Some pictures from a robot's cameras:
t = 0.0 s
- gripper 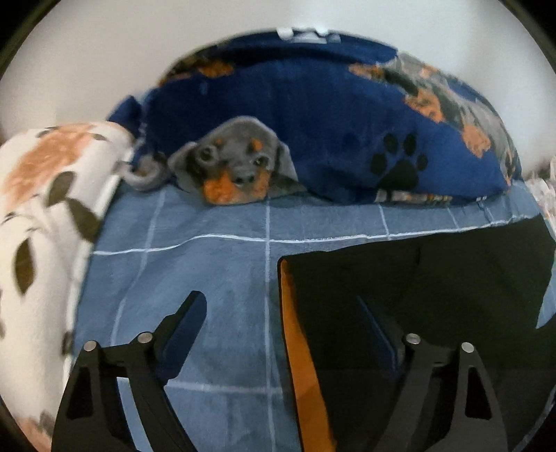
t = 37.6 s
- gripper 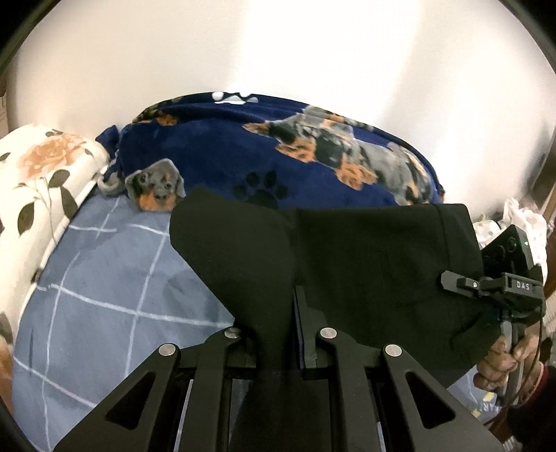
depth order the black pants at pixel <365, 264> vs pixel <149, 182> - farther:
Pixel <149, 182>.
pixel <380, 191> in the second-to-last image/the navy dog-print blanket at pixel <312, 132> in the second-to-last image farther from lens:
Pixel <380, 191> in the second-to-last image.
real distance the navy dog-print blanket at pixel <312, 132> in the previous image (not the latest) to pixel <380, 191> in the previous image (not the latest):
9.6 cm.
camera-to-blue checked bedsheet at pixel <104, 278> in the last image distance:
20.0 cm.
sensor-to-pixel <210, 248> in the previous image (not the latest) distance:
17.9 cm.
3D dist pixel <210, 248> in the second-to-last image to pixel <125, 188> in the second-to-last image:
15.5 cm.
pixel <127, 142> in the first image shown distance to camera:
23.0 cm.
